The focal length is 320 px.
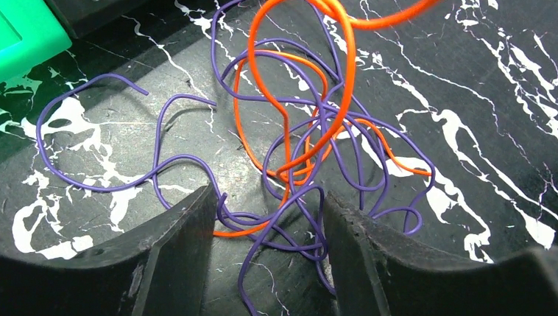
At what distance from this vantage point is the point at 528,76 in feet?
0.71

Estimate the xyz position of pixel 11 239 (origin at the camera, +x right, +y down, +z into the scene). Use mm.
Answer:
(-113, 35, 130)

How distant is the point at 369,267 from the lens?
7.8 centimetres

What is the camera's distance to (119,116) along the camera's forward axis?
0.514ft

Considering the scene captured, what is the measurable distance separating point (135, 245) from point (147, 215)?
0.07m

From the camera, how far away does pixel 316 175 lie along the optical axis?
0.17 m

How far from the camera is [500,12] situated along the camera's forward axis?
23.5cm

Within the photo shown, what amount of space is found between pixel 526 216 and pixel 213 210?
0.17m

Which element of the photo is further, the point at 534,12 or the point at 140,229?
the point at 534,12

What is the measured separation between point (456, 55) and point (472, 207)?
0.336 feet

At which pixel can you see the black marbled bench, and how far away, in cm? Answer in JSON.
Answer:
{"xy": [495, 82], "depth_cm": 21.1}

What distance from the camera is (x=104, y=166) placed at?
0.484 feet

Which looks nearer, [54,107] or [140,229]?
[140,229]

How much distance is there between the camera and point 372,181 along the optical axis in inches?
6.70

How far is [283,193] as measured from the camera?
159 millimetres

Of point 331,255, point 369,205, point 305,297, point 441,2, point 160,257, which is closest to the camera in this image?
point 160,257

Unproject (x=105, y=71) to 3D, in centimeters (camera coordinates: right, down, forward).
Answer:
(-9.1, -4.5, 16.3)

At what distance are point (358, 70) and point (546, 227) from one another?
13.9 centimetres
